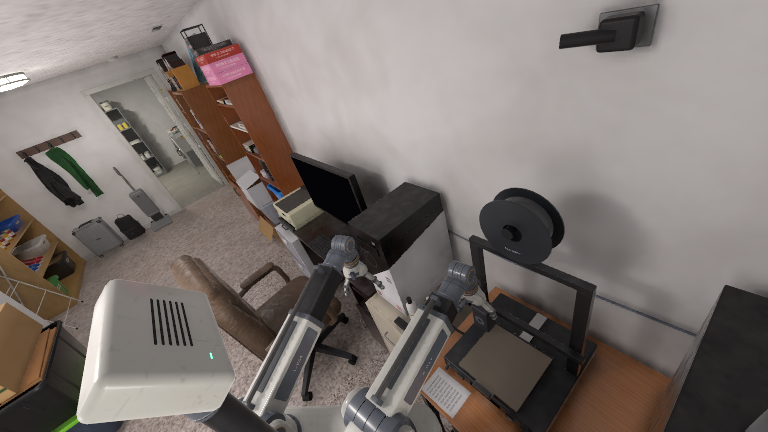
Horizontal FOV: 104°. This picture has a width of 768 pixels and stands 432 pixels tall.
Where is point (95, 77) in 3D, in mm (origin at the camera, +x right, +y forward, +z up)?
(-4064, 4216, 1951)

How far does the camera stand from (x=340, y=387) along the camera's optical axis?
6.600ft

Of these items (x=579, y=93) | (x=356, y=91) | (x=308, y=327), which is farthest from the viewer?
(x=356, y=91)

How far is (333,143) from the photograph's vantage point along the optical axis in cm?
192.7

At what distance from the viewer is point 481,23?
0.805 meters

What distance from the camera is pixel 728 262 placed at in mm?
689

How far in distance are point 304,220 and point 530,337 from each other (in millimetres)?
1803

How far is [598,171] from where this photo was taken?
2.598ft

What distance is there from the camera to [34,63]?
2.584 meters

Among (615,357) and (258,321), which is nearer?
(615,357)

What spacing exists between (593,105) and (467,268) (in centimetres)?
51.5

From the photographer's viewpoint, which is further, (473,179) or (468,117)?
(473,179)

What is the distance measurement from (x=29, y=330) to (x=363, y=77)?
2919mm

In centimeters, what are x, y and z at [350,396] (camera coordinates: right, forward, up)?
(-8.4, 74.7, -45.0)

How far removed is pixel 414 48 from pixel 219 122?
9.399 ft

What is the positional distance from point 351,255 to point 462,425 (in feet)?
2.268

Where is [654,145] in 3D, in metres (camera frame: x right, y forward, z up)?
(0.606, 0.670, 0.158)

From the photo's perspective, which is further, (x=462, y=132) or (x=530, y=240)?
(x=462, y=132)

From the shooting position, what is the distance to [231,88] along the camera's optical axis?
7.126 ft

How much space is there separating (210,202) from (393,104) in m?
5.073

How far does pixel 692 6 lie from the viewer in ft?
1.706

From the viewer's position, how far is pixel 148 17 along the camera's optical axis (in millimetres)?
2316

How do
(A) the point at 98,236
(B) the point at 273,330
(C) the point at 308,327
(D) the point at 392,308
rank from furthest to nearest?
(A) the point at 98,236, (B) the point at 273,330, (D) the point at 392,308, (C) the point at 308,327
